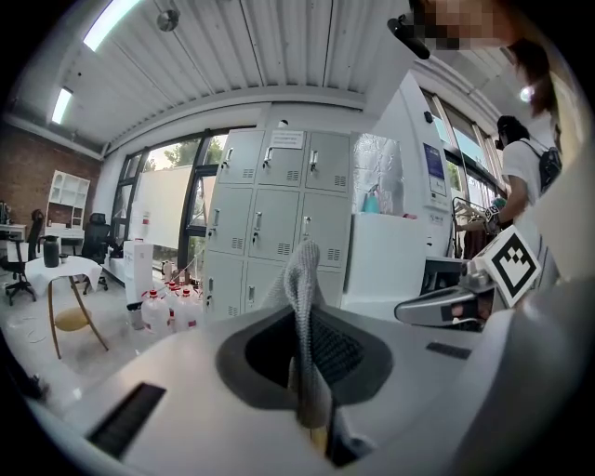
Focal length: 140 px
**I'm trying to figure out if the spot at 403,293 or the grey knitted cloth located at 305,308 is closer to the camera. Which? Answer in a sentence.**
That's the grey knitted cloth located at 305,308.

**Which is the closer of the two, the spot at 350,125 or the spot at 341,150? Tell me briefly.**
The spot at 341,150, I think.

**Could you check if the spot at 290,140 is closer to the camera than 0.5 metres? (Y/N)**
N

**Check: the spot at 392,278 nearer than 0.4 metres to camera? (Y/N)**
N

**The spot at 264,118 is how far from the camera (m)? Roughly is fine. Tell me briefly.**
Depth: 1.34 metres.

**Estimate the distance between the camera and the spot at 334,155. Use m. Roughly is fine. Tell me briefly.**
Somewhere near 0.83 metres.

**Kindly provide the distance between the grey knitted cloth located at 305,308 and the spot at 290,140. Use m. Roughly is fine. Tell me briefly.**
roughly 1.02 metres

